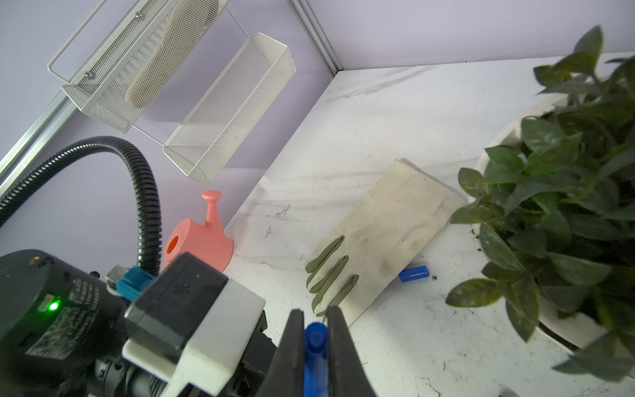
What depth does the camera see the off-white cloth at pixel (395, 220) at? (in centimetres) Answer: 32.6 centimetres
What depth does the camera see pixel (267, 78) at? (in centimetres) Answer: 45.5 centimetres
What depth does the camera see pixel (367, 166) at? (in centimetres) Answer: 42.4 centimetres
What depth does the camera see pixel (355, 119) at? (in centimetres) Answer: 51.3 centimetres
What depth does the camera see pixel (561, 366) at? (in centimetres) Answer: 9.5 centimetres
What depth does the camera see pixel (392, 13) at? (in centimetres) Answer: 44.8 centimetres
